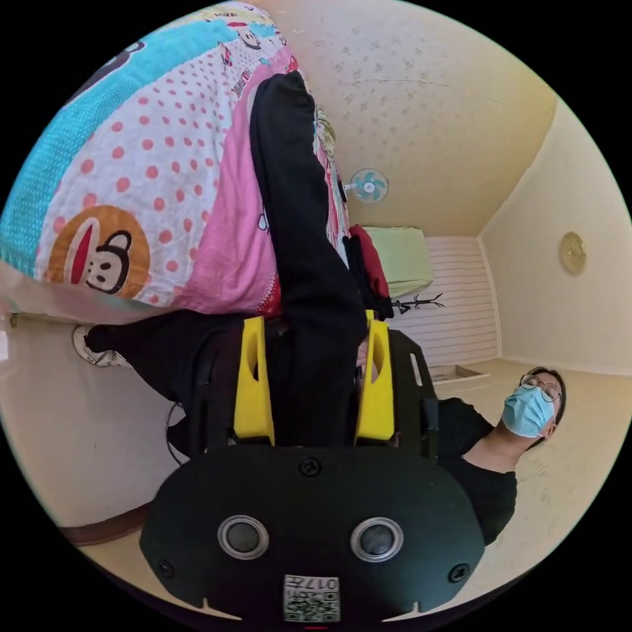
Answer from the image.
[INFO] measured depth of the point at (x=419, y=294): 9 ft.
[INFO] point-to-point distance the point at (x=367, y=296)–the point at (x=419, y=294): 7 ft.
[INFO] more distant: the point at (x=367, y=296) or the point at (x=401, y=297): The point at (x=401, y=297).
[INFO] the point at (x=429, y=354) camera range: 8 ft.
